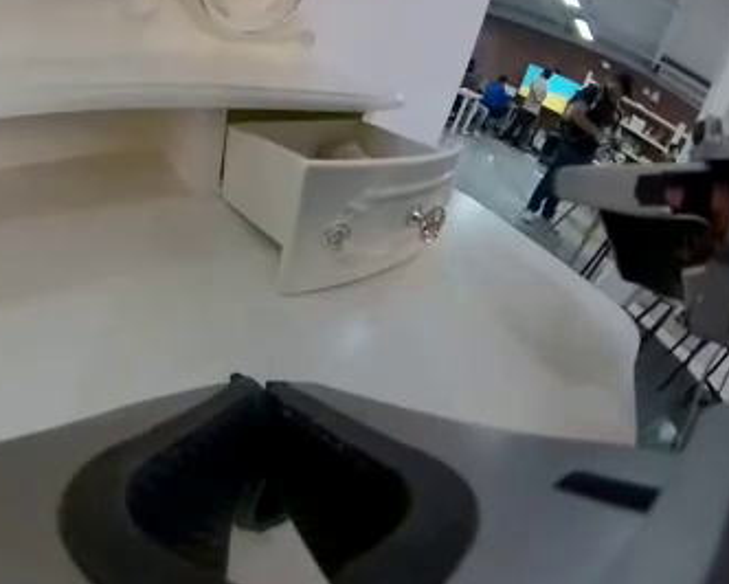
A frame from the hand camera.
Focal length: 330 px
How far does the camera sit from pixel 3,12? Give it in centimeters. Roughly 7.5 centimeters.
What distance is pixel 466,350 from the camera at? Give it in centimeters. That's 19.9 centimeters.
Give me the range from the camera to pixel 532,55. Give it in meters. It's 3.898 meters away.
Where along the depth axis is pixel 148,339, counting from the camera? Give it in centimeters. Somewhere near 12.5 centimeters.
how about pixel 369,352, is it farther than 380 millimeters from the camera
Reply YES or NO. NO
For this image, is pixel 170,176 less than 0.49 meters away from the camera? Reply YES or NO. YES
